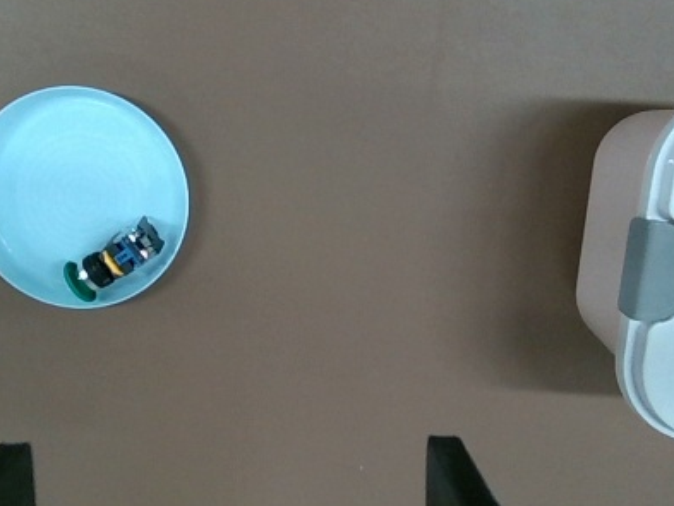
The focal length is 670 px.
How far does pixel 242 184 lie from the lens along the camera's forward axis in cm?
55.0

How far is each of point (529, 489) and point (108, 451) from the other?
1.271 ft

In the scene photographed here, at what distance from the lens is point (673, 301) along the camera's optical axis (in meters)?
0.438

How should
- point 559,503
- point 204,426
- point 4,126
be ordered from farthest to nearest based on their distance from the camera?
point 559,503 → point 204,426 → point 4,126

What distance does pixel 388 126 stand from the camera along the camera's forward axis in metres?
0.547

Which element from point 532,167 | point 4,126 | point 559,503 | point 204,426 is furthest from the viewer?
point 559,503

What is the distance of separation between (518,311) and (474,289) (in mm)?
45

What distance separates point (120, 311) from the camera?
570 mm

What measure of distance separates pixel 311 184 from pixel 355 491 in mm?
289

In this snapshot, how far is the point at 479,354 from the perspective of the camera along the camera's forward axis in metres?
0.607

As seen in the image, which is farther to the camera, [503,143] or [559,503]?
[559,503]

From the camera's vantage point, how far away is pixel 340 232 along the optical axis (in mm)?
568

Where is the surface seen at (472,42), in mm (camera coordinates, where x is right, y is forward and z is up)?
(108, 535, 171)

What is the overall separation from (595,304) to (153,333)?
362 mm

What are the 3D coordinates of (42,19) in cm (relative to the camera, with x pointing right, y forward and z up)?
(-23.7, 50.2, 18.8)

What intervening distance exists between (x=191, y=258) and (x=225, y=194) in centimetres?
6.3

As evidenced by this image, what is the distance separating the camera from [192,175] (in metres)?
0.545

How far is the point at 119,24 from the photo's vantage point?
50.8 centimetres

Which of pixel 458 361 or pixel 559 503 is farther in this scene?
pixel 559 503

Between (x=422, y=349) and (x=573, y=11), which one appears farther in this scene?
(x=422, y=349)

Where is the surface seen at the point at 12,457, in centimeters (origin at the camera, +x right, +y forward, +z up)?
(-6.8, 13.7, -4.3)

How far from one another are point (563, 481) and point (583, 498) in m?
0.027

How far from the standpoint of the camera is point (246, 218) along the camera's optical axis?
0.558m
